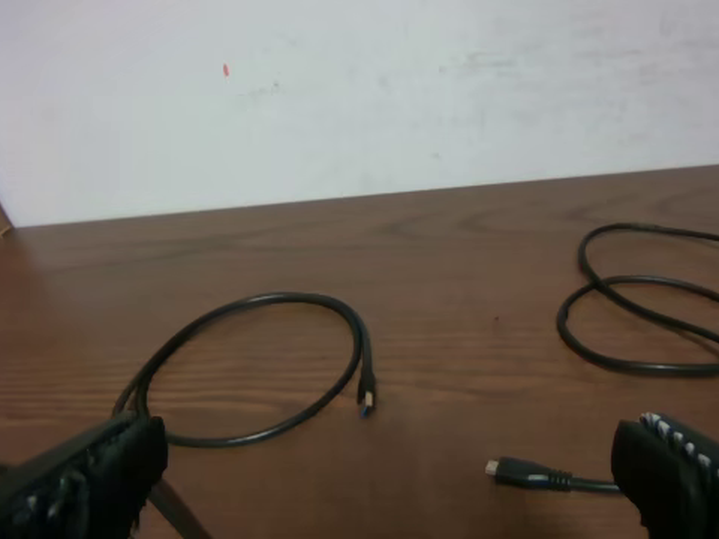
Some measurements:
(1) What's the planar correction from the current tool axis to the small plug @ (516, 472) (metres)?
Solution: You'd move 0.068 m to the right and 0.147 m down.
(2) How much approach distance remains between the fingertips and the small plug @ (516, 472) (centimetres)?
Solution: Estimated 12.2 cm.
